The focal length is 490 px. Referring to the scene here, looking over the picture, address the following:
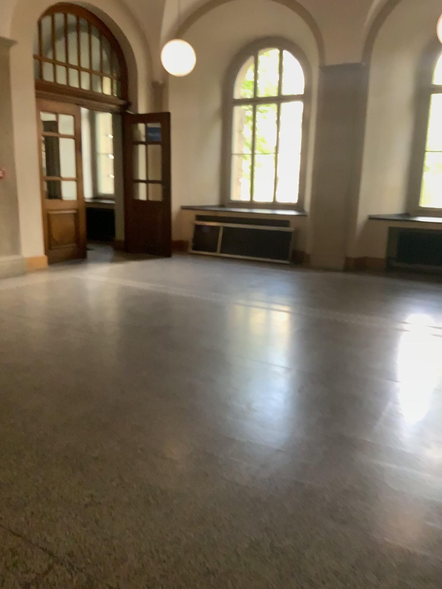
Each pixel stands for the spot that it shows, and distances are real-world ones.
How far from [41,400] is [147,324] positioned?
1.69m

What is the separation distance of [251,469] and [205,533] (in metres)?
0.53

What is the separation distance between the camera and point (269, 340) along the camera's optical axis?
4.56 m

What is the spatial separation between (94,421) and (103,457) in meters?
0.43

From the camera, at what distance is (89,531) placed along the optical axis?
2.08m

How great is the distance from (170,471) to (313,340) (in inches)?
95.2

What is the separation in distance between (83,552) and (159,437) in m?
0.92

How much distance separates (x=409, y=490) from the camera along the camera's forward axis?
7.93ft

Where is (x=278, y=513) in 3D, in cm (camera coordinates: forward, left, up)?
(223, -26, -101)

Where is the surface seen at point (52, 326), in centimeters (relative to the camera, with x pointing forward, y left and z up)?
(478, 161, -37)

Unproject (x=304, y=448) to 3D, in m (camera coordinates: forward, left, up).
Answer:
(2.76, -0.47, -0.90)

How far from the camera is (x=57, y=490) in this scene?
7.70ft

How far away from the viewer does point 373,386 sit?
3.61m

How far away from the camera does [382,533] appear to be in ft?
6.93

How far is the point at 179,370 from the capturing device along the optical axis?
3.82 m

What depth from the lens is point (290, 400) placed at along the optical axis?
3.36 m

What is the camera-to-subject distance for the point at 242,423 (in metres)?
3.04
